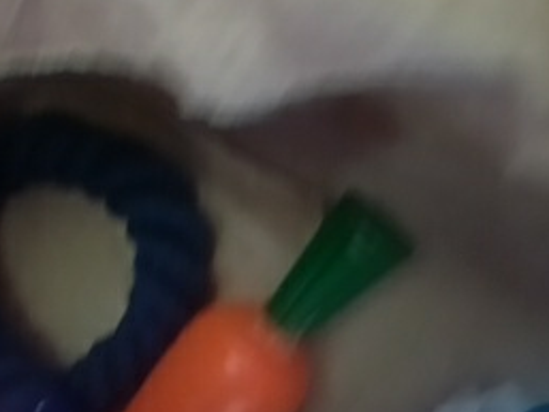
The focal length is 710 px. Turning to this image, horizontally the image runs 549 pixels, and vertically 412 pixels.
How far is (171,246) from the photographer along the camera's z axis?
0.536ft

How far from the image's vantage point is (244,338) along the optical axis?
5.90 inches

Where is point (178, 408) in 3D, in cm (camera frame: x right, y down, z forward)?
(-2.1, 4.4, 15.2)

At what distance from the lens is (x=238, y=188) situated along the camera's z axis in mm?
171

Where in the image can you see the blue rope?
[60, 272]

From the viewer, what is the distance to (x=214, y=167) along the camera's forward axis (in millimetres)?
172

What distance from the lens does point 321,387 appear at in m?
0.17

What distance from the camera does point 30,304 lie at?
183 mm

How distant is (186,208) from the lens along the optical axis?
16.6cm

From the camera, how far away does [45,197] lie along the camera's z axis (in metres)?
0.18
